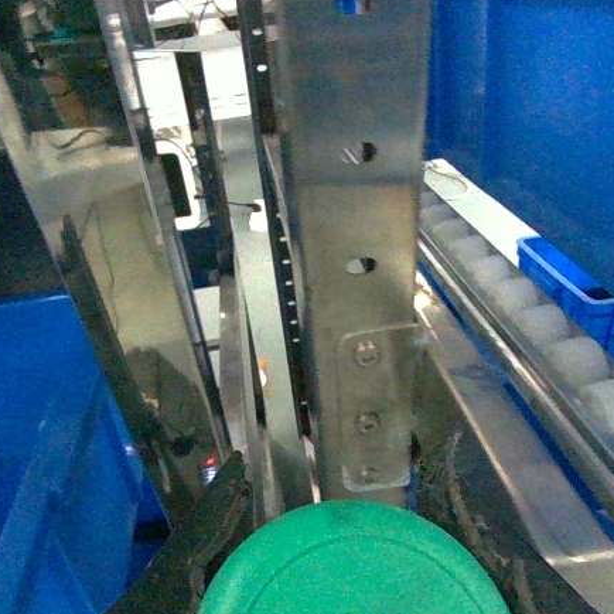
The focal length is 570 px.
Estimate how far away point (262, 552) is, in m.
0.072
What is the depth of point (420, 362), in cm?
26.2
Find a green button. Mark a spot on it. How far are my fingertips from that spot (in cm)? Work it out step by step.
Where the fingertips would meet: at (329, 467), depth: about 10.1 cm
Green button: at (358, 592), depth: about 6.9 cm
Ahead = object depth - fingertip depth = 6.9 - 10.1 = -3.2 cm
Right of the fingertips: about 0.1 cm
Down from the fingertips: about 0.8 cm
Total distance = sqrt(ahead^2 + right^2 + down^2) = sqrt((-3.2)^2 + 0.1^2 + 0.8^2) = 3.3 cm
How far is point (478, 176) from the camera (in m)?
0.432
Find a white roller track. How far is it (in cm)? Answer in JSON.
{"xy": [586, 374], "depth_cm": 31.3}
